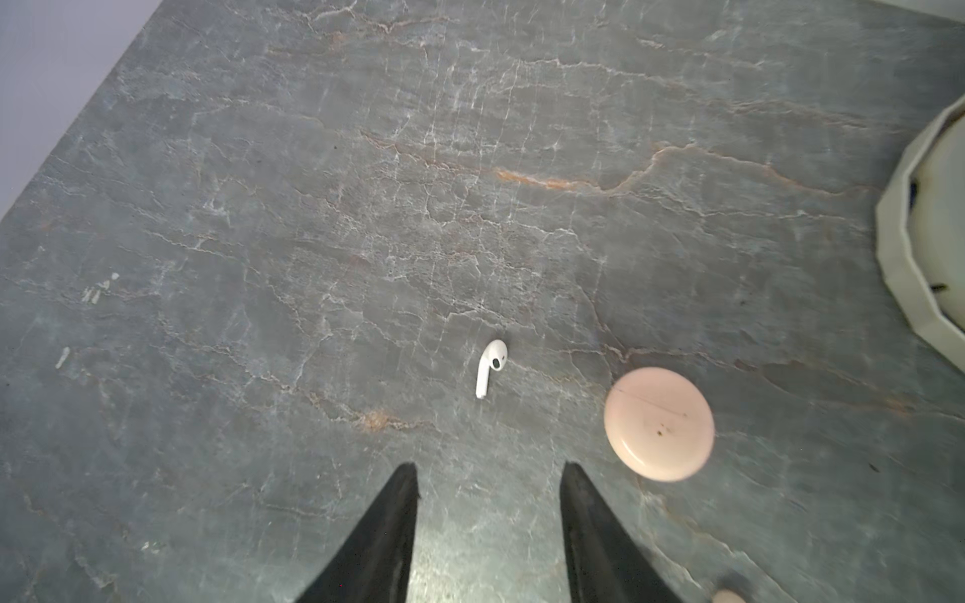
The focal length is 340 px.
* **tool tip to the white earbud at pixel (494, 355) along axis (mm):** 95
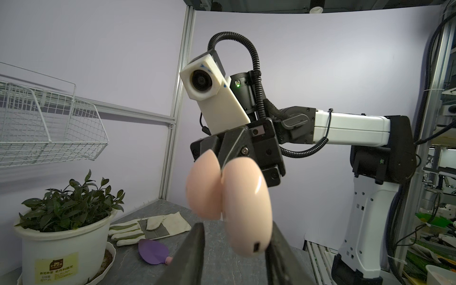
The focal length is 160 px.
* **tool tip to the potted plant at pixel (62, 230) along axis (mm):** 150
